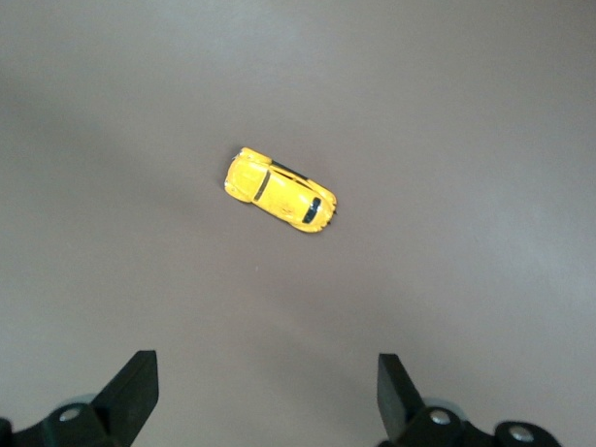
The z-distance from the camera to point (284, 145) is 35.5 cm.
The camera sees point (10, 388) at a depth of 41.5 cm.
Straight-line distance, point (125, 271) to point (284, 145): 20.8 cm.
